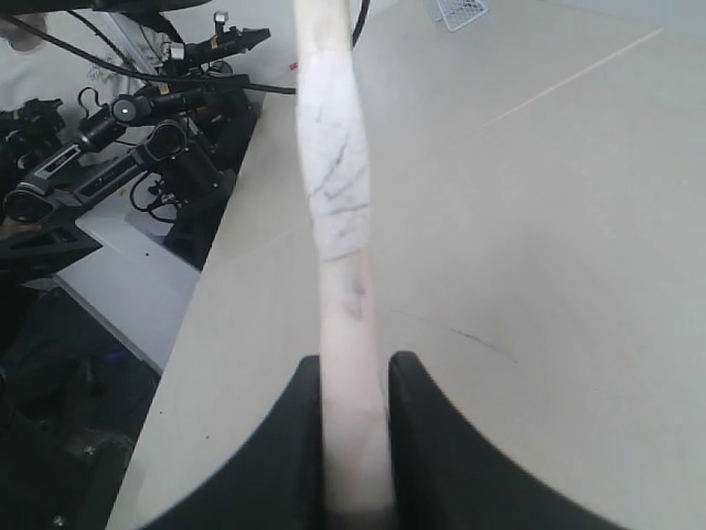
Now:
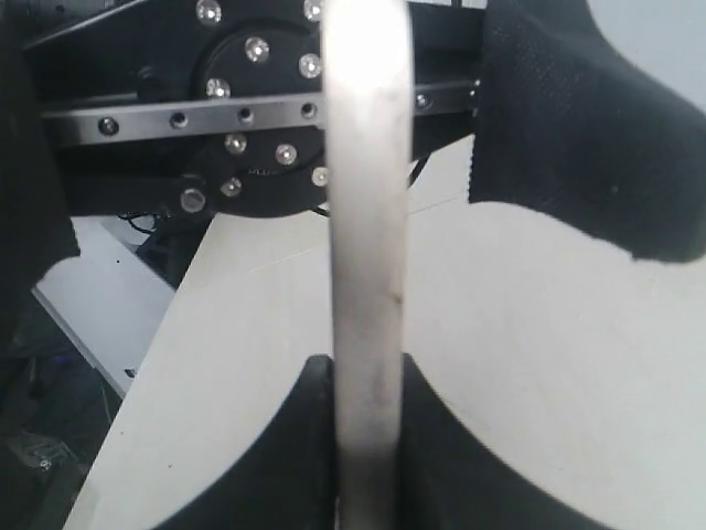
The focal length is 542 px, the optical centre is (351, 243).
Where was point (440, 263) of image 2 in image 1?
[455, 205]
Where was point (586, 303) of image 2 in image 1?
[608, 221]
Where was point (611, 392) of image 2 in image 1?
[642, 306]
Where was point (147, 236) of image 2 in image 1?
[170, 226]
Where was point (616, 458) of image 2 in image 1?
[651, 372]
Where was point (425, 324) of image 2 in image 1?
[443, 267]
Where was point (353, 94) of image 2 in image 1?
moved
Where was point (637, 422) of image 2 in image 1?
[671, 333]
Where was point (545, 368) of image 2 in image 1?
[570, 292]
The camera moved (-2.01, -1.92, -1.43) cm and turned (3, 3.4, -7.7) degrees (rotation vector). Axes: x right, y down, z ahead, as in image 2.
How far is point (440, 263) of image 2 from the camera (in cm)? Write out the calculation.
Same point in image 1: (455, 205)
Lens distortion: small
Corrected for the turn = (455, 205) rotated by (-3, -3.4, 7.7) degrees = (424, 246)
Disparity in y = 246 - 263 = -17 px
Pixels from centre = 246 - 243 = 3 px
Depth = (focal length · move down - pixels from centre · move ahead) / disparity = (542 · (-1.92) - 3 · (-1.43)) / (-17) = (-1040.64 - (-4.29)) / (-17) = -1036.35 / (-17) = 61.0 cm
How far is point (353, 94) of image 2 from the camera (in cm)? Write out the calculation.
Same point in image 1: it moved, so can't triangulate
Depth ≈ 6.4 cm
